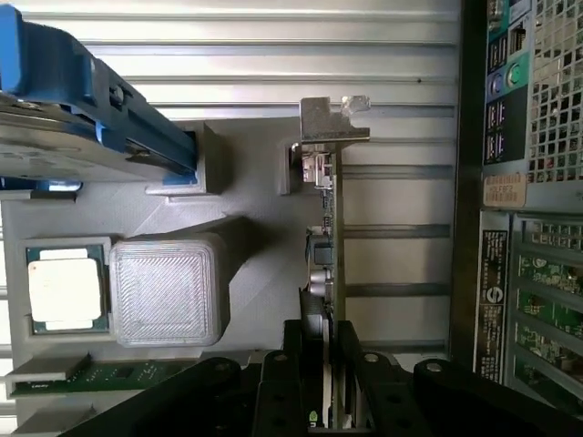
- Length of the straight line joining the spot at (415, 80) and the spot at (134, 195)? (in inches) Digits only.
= 7.7
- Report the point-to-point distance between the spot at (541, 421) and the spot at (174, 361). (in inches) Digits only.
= 8.2
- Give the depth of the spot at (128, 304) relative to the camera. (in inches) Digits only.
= 3.6
